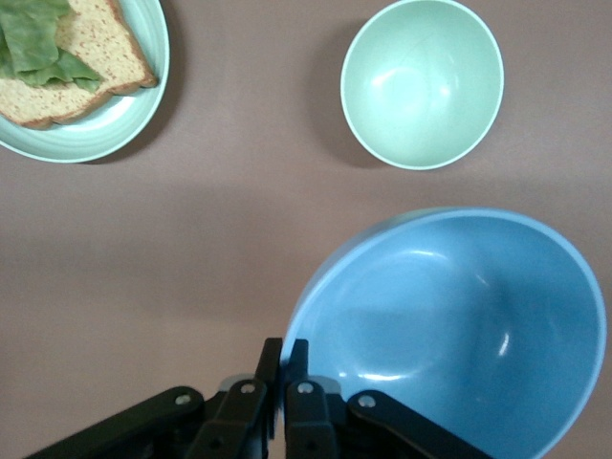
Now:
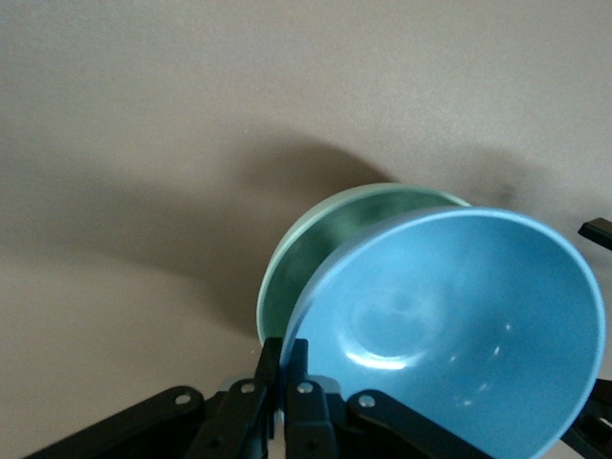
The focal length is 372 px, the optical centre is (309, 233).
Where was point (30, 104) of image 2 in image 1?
hidden
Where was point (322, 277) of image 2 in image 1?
moved
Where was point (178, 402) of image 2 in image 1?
on the gripper
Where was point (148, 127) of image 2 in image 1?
hidden
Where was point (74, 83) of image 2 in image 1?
hidden
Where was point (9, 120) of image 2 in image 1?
hidden
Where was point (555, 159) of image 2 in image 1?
out of view
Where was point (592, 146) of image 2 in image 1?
out of view
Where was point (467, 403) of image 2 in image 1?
out of view
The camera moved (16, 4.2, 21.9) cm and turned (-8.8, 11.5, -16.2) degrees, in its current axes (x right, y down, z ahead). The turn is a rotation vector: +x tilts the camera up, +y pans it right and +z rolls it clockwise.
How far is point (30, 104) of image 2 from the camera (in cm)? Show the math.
Match in image 1: hidden, so can't triangulate
Estimated depth ≈ 18.2 cm
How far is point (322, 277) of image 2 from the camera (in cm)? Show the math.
Match in image 1: it moved, so can't triangulate
Estimated depth ≈ 12.7 cm
